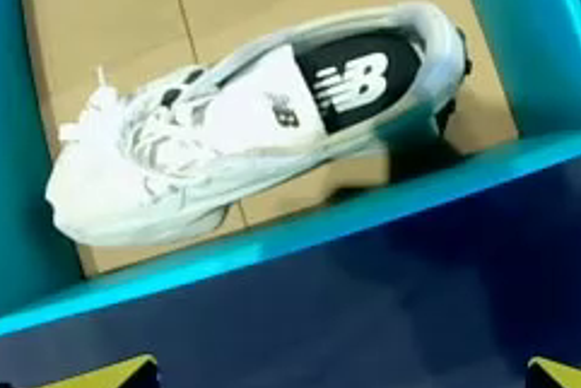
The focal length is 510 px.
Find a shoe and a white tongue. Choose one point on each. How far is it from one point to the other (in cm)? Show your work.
Shoe: at (153, 167), depth ≈ 27.5 cm
White tongue: at (266, 109), depth ≈ 26.3 cm
Difference across the image ≈ 7.4 cm
Depth difference = 27.5 - 26.3 = 1.2 cm
Total distance = √(difference across the image² + depth difference²) = √(7.4² + 1.2²) = 7.5 cm
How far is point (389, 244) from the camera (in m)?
0.36
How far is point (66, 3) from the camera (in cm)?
36.0
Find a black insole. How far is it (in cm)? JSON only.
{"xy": [355, 73], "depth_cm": 31.4}
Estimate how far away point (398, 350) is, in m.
0.37
